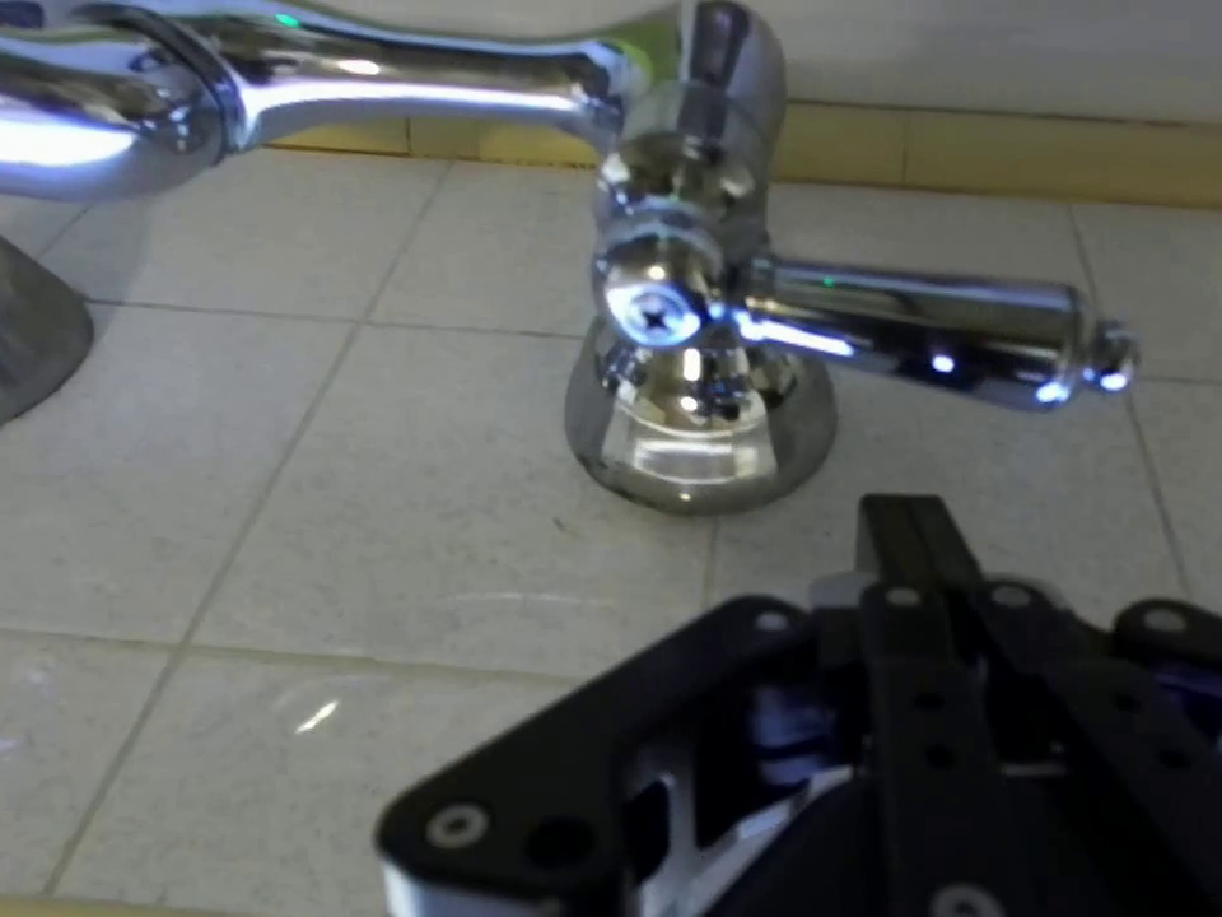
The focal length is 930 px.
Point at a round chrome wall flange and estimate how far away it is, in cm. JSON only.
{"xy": [696, 422], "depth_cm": 22.5}
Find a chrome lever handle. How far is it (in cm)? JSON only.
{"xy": [1007, 341], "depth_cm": 13.6}
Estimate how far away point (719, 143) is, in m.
0.152
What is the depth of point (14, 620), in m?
0.203
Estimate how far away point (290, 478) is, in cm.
23.2
